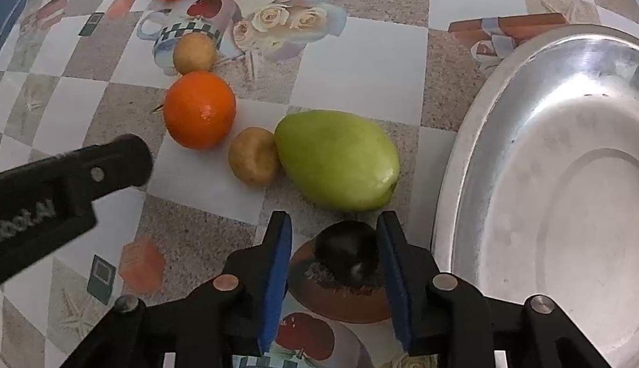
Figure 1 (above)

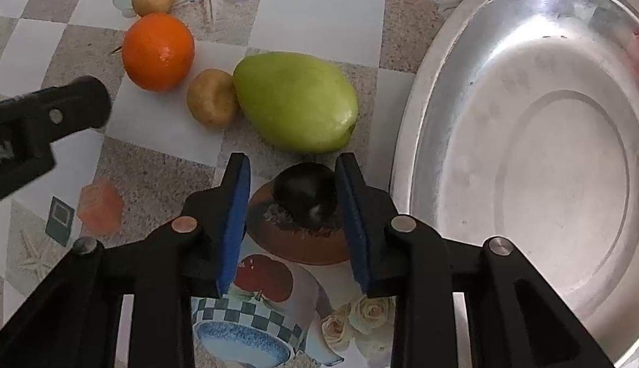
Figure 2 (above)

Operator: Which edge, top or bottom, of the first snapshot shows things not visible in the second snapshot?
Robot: top
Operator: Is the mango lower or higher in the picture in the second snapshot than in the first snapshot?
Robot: higher
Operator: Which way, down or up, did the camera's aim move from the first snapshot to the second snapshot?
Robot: down
